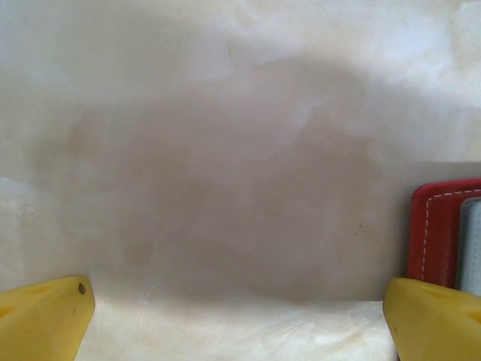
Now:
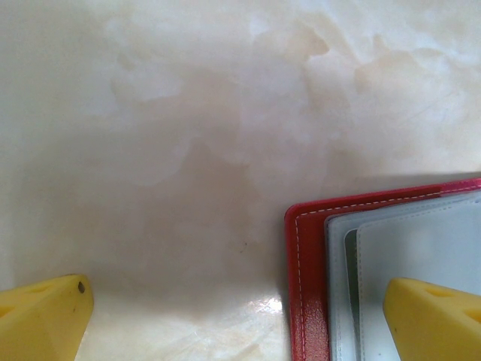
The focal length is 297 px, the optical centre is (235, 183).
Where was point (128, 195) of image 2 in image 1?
[239, 169]
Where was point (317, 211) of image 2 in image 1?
[453, 193]
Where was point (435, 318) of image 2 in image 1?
on the gripper
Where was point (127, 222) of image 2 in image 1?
[236, 198]
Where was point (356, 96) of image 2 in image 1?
out of view
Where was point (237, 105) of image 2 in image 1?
[367, 67]
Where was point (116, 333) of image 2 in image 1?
[218, 310]
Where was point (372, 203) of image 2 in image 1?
out of view
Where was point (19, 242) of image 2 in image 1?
[129, 214]
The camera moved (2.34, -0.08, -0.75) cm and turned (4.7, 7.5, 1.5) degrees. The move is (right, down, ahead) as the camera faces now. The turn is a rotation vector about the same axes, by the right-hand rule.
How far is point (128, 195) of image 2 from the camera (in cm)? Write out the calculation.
Same point in image 1: (239, 169)
Lens distortion: small
Without the rotation = (239, 169) rotated by (-4.7, -7.5, -1.5) degrees = (200, 194)
Disparity in x = 200 - 128 = 72 px
Pixels from centre = 200 - 235 = -35 px
Depth = (focal length * move right - pixels from centre * move ahead) / disparity = (297 * 2.34 - (-35) * (-0.75)) / 72 = (694.98 - 26.25) / 72 = 668.73 / 72 = 9.3 cm
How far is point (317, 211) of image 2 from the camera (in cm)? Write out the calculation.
Same point in image 1: (453, 193)
Lens distortion: small
Without the rotation = (453, 193) rotated by (-4.7, -7.5, -1.5) degrees = (400, 211)
Disparity in x = 400 - 317 = 83 px
Pixels from centre = 400 - 235 = 165 px
Depth = (focal length * move right - pixels from centre * move ahead) / disparity = (297 * 2.34 - 165 * (-0.75)) / 83 = (694.98 - (-123.75)) / 83 = 818.73 / 83 = 9.9 cm
